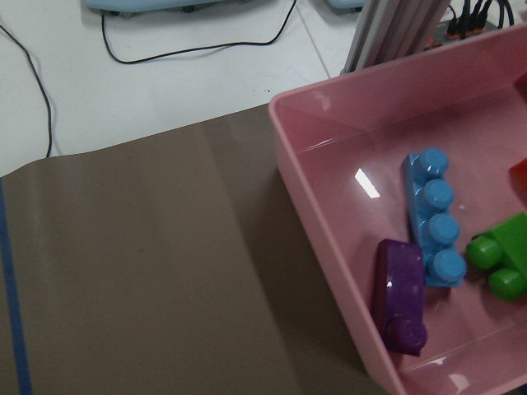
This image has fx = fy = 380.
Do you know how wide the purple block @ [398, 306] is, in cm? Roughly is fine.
Approx. 4 cm

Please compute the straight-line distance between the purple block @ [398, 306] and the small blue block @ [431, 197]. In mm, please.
Approx. 102 mm

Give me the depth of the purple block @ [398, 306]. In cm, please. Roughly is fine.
Approx. 31 cm

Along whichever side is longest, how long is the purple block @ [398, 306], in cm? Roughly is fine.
Approx. 9 cm

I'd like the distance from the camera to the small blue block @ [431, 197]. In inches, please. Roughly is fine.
Approx. 13 in

